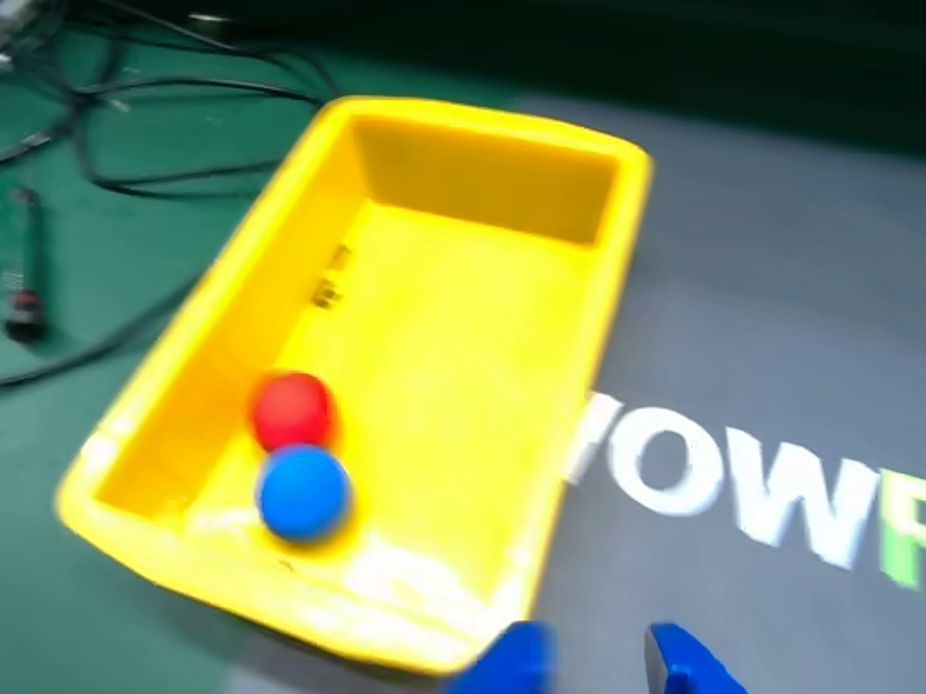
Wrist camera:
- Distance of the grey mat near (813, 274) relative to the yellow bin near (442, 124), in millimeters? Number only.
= 185
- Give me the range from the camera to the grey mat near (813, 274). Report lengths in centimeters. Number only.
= 27.3
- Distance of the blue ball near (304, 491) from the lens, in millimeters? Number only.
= 206
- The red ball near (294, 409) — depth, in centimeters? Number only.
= 22.4
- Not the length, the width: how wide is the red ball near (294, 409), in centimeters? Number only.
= 3.1
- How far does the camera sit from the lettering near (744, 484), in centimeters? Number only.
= 22.8
